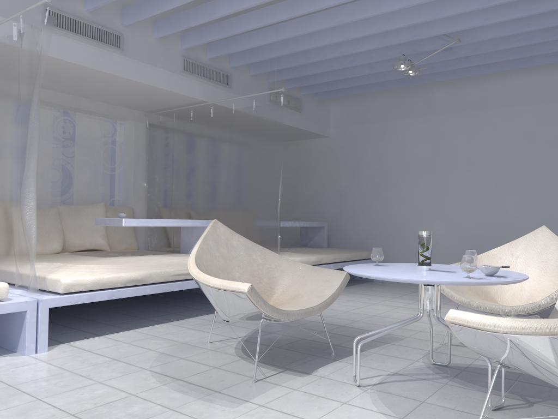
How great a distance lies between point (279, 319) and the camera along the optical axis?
7.76 ft

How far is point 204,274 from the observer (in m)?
2.38

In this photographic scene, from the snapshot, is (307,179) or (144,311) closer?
(144,311)

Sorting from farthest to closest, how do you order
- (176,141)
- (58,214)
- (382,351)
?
(176,141) > (58,214) > (382,351)

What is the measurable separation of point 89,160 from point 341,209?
3.47 m

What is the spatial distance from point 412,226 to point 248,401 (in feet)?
15.6

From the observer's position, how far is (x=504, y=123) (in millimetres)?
5703

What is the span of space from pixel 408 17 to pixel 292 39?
122 cm

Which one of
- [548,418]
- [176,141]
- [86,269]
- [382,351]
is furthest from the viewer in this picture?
[176,141]

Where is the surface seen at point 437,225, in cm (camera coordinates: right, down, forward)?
(202, 20, 614)

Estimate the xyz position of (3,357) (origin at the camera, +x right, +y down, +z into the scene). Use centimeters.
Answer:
(-148, 79, 259)

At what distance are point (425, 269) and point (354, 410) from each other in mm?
741

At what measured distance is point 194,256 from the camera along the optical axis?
2584 millimetres

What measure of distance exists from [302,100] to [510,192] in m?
2.86

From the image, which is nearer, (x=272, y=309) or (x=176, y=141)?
(x=272, y=309)

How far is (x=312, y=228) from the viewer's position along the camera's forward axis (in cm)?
672

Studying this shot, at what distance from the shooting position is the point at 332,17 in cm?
419

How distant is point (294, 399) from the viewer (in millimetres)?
2051

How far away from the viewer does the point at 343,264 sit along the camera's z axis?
536 cm

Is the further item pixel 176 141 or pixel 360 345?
pixel 176 141

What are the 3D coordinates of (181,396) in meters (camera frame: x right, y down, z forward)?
(-0.41, 0.80, 2.06)

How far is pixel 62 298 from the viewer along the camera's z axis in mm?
2768

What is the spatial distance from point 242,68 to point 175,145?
119 centimetres
